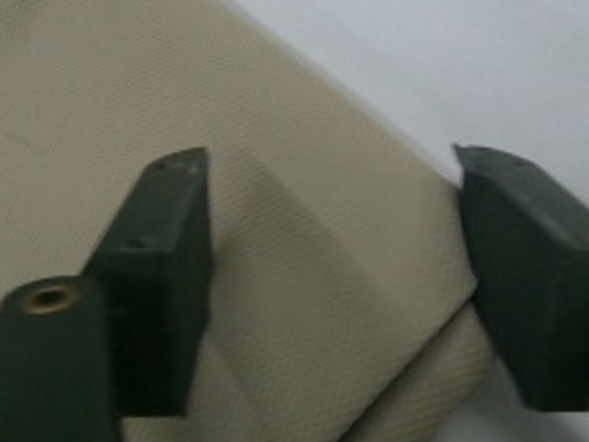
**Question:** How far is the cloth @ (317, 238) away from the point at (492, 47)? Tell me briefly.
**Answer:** I get 7.9 centimeters.

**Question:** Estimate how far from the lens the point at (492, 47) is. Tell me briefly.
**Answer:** Around 15.1 centimeters.

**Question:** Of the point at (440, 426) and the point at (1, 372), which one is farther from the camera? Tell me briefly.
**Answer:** The point at (440, 426) is further away.

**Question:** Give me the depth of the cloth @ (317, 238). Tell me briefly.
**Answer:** The cloth @ (317, 238) sits about 10.9 centimeters away.

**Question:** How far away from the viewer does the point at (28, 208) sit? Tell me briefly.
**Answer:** About 14.8 centimeters.

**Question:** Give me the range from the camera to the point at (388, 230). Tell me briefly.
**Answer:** 10.7 centimeters from the camera.

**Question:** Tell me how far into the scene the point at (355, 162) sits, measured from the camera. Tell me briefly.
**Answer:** 11.9 centimeters from the camera.

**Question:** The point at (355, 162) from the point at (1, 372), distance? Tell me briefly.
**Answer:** The distance is about 7.6 centimeters.

